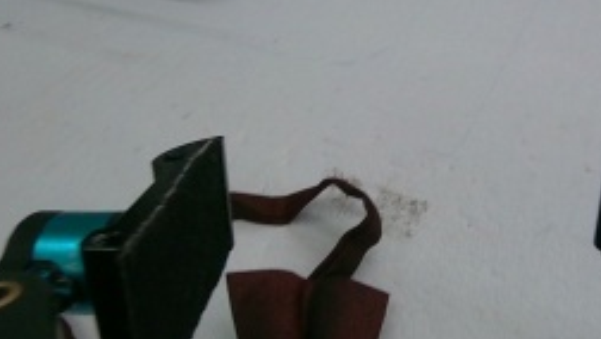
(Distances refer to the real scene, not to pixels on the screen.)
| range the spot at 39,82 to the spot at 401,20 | 241 mm. |
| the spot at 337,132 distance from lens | 269 mm. |
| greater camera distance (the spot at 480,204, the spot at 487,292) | The spot at 480,204. |
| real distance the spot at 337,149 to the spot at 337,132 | 14 mm. |
